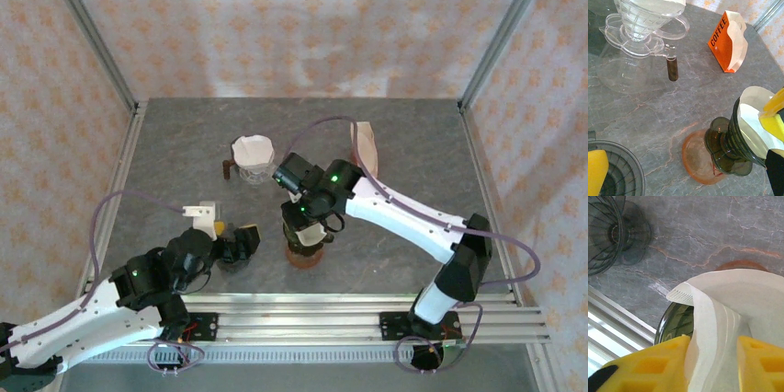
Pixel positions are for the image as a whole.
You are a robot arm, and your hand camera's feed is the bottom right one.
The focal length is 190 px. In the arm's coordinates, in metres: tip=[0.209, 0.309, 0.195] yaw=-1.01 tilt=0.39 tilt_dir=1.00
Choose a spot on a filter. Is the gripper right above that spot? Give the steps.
Filter: at (760, 304)
Spot straight below the gripper: (714, 345)
Offset right in the image ≈ 0.024 m
Offset up in the image ≈ 0.011 m
Image right, in the arm's axes = (cos(yaw), sin(yaw)) = (cos(-1.01), sin(-1.01)) = (0.532, -0.847)
Image up, in the arm's axes = (-sin(yaw), cos(yaw)) = (0.847, 0.532)
Move = offset right · image right + offset up · image up = 0.024 · (0.532, -0.847) + 0.011 · (0.847, 0.532) = (0.022, -0.014) m
Target = tip + move = (0.209, 0.309) + (0.022, -0.014) = (0.231, 0.295) m
Length of the move = √(0.022² + (-0.014)²) = 0.026 m
Lined up (within 0.02 m)? 0.026 ≥ 0.02, so no
